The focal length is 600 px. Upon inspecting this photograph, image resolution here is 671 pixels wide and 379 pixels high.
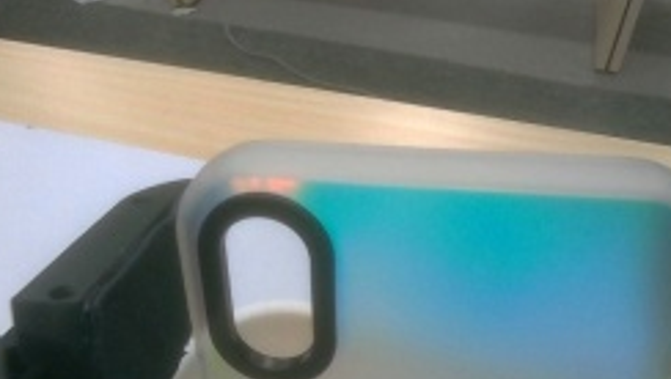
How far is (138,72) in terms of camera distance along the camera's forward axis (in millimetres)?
394

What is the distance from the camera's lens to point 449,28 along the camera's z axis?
1670 millimetres

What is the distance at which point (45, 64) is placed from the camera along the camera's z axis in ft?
1.32

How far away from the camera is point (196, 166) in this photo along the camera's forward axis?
0.30m

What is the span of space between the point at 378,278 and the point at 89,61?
38.6 cm

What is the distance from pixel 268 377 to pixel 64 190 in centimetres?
24.5

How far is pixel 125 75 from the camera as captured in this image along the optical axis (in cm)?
39.2

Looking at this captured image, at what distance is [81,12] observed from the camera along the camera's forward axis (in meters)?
1.73

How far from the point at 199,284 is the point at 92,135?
0.30 m

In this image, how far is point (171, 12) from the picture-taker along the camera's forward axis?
1.72 metres

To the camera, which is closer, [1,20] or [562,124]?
[562,124]

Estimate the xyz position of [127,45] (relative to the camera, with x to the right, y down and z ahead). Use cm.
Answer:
(-54.6, -38.3, 160.4)

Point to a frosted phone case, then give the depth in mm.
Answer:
(460, 297), 69 mm

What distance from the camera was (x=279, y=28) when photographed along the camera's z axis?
1659 millimetres

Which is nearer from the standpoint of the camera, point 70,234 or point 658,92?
point 70,234

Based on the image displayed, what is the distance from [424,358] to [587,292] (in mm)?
21

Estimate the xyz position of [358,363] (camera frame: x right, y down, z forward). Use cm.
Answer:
(0.3, 2.2, 7.5)

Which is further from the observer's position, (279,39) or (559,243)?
(279,39)
